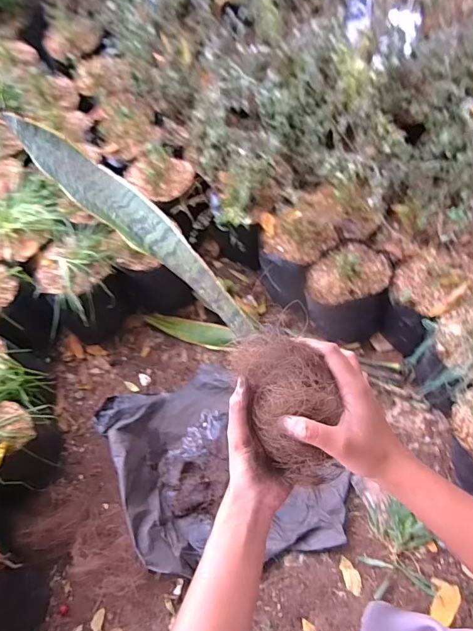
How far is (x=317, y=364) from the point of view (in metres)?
0.34

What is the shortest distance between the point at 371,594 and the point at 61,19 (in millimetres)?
1513

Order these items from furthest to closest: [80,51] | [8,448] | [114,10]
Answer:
[80,51]
[114,10]
[8,448]

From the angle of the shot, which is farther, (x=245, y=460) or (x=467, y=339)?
(x=467, y=339)

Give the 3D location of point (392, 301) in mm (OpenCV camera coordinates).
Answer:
(286, -21, 762)

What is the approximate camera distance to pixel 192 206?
87.2cm

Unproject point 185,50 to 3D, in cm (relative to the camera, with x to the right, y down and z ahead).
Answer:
(-10.1, -54.5, 101.9)

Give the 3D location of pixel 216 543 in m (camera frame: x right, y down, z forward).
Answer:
(-0.017, 0.193, 0.329)

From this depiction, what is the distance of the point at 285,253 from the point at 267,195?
5.03 inches

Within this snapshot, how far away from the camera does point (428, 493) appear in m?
0.31

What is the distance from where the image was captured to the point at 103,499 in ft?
2.65

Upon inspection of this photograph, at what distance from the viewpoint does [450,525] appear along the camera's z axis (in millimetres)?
302

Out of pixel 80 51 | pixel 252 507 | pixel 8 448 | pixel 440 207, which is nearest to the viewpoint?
pixel 252 507

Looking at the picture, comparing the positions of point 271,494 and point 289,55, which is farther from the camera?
point 289,55

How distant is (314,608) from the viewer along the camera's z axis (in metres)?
0.60

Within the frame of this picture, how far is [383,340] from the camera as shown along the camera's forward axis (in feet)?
2.89

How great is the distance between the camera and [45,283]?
86.7 cm

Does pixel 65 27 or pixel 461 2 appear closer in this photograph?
pixel 461 2

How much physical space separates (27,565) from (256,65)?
1075mm

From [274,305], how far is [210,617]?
72.9 cm

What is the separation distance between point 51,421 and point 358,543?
0.62m

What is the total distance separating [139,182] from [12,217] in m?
0.26

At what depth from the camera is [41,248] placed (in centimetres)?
92.1
